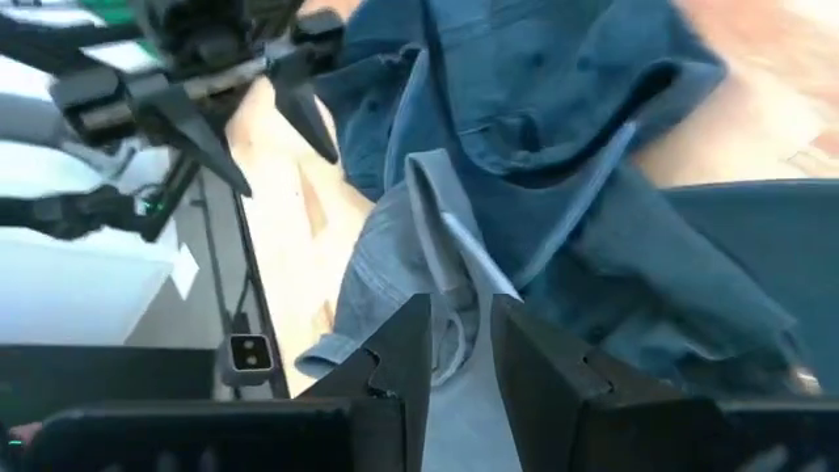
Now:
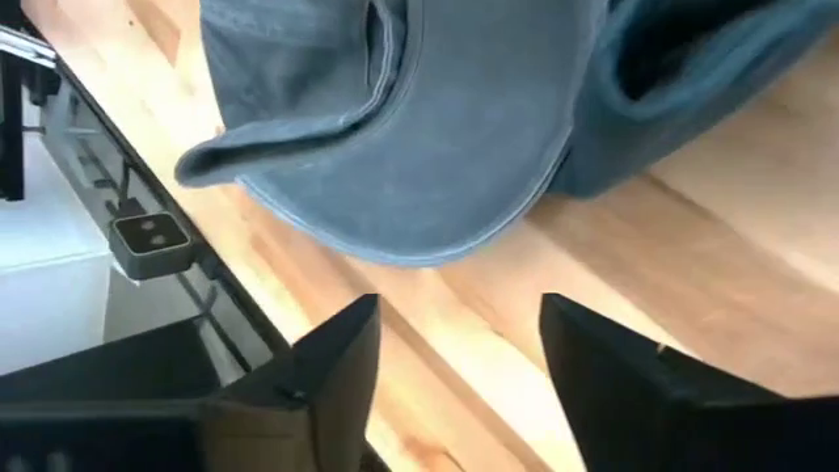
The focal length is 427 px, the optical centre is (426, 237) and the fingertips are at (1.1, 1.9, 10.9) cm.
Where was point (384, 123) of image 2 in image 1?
[454, 389]
